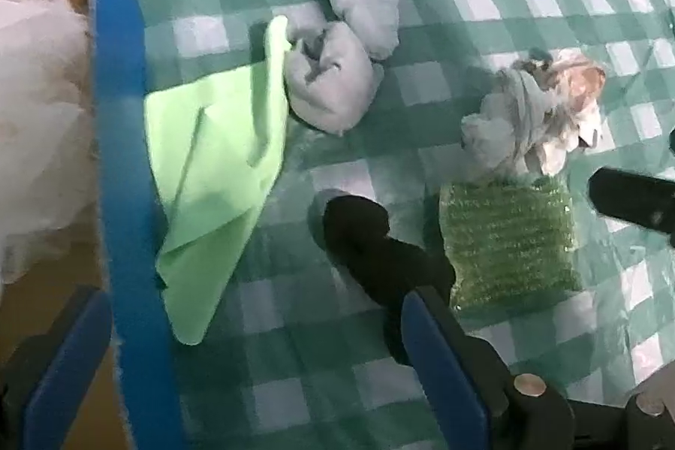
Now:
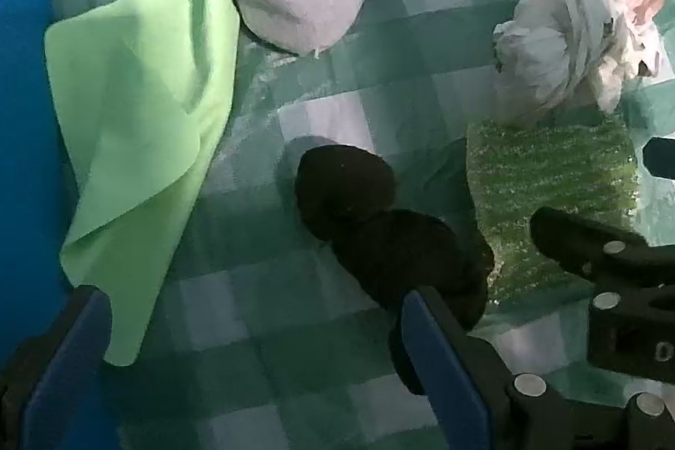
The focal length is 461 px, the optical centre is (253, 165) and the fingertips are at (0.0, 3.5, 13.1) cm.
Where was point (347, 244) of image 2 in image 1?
[357, 262]
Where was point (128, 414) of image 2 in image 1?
[189, 384]
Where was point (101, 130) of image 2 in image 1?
[187, 175]
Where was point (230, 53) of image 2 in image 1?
[282, 129]
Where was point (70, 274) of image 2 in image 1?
[163, 276]
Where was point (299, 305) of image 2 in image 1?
[321, 304]
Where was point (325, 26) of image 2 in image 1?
[347, 115]
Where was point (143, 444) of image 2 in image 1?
[198, 409]
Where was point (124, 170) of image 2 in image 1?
[204, 205]
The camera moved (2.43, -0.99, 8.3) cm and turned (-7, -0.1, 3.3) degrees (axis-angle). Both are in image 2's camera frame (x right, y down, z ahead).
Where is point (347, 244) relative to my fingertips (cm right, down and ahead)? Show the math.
Match in image 1: (357, 262)
Lens distortion: small
With the camera's turn undone = (357, 262) rotated by (7, 0.1, -3.3) degrees = (360, 198)
Disparity in y = 198 - 244 = -46 px
Pixels from centre = 198 - 165 = 33 px
Depth = (focal length · move down - pixels from centre · move ahead) / disparity = (461 · (-0.99) - 33 · 8.3) / (-46) = (-456.39 - 273.9) / (-46) = -730.29 / (-46) = 15.9 cm
Right of the camera = (x - centre x) · depth / focal length = (347 - 253) · 15.9 / 461 = 3.2 cm
Down from the camera = (y - centre y) · depth / focal length = (244 - 165) · 15.9 / 461 = 2.7 cm
Offset = (right, down, depth) - fingertips = (3.2, 2.7, 15.9) - (0.0, 3.5, 13.1) = (3.2, -0.8, 2.8) cm
Between the fingers? no
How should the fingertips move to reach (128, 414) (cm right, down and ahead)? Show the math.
Match in image 1: (189, 384)
Lens distortion: too large to triangulate
Depth by eye ≈ 17.2 cm
Right of the camera ≈ -5.4 cm
Down from the camera ≈ 10.7 cm
Offset = (right, down, depth) - fingertips = (-5.4, 10.7, 17.2) - (0.0, 3.5, 13.1) = (-5.4, 7.2, 4.1) cm
Between the fingers? no
